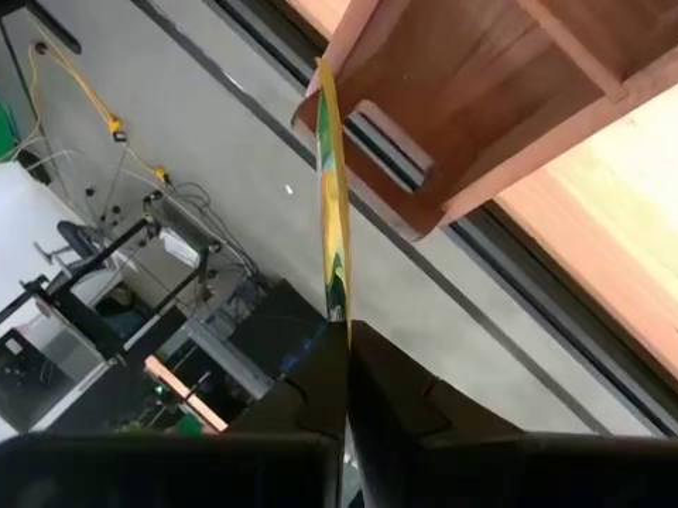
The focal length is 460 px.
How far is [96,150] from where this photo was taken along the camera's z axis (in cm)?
282.9

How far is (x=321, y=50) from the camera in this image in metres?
0.217

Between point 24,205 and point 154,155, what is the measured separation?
6.034 feet

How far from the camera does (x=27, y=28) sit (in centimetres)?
220.7

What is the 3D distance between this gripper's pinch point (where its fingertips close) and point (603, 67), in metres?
0.091

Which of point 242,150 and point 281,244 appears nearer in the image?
point 242,150

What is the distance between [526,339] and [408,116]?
1572mm

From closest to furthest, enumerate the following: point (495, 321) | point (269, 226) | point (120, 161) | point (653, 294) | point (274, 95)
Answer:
point (653, 294)
point (274, 95)
point (495, 321)
point (269, 226)
point (120, 161)

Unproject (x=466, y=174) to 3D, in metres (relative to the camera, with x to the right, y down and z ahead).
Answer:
(0.049, -0.031, 0.183)

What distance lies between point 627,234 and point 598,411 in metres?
1.750

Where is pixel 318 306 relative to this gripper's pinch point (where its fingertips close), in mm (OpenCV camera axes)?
(-115, 261, 2322)

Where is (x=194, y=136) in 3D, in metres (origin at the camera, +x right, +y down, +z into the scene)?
(-0.641, -0.521, 1.981)

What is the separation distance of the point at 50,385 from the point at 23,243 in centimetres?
151.2

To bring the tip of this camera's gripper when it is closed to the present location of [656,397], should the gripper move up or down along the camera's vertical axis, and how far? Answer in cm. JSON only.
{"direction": "down", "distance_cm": 5.0}

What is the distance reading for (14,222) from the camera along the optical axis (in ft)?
10.971

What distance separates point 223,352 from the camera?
2.417 metres

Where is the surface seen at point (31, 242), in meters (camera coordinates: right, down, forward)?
(-2.376, -0.093, 3.349)

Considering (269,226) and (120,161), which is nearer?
(269,226)

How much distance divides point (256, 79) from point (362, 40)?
1458 millimetres

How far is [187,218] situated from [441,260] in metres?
1.685

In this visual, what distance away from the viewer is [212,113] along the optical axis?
1.774 m

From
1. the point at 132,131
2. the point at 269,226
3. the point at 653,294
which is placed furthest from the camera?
the point at 132,131

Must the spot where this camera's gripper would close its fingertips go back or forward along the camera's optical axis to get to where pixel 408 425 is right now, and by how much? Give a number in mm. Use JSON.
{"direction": "back", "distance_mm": 44}

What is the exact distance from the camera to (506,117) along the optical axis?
183 mm

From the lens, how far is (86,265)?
278.2cm

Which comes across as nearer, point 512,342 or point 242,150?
point 512,342

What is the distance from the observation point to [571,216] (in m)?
0.209
